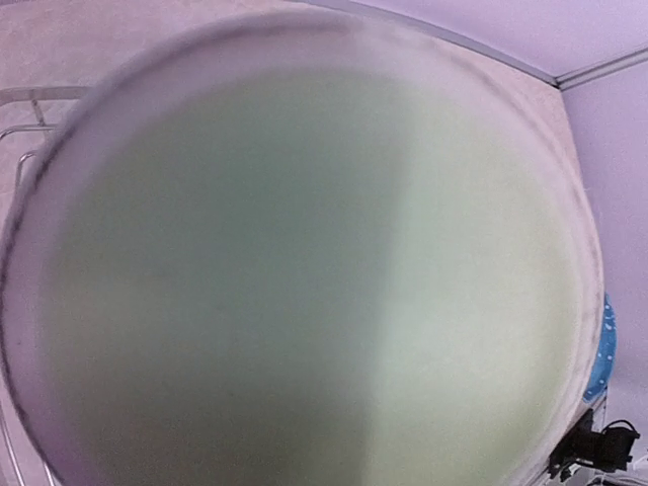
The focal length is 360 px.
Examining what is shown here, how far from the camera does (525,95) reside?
0.53 metres

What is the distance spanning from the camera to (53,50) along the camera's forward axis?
0.21m

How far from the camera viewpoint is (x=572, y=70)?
611mm

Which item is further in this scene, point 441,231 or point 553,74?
point 553,74

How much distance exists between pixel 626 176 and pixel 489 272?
77.2cm

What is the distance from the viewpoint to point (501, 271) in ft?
0.38

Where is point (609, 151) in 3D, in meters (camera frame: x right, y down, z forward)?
(0.632, -0.206, 0.602)

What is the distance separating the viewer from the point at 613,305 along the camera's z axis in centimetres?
63.4

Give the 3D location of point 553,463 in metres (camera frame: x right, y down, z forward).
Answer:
(0.434, 0.417, 0.493)

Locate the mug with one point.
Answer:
[304,273]

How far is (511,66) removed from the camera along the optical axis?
0.54m

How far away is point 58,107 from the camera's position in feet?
0.72

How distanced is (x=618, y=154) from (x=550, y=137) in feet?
0.73

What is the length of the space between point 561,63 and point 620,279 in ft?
1.63

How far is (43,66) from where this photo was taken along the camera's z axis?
0.21 metres

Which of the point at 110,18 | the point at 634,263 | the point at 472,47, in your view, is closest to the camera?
the point at 110,18

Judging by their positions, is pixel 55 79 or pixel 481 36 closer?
pixel 55 79

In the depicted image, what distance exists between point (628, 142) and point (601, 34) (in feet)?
0.81
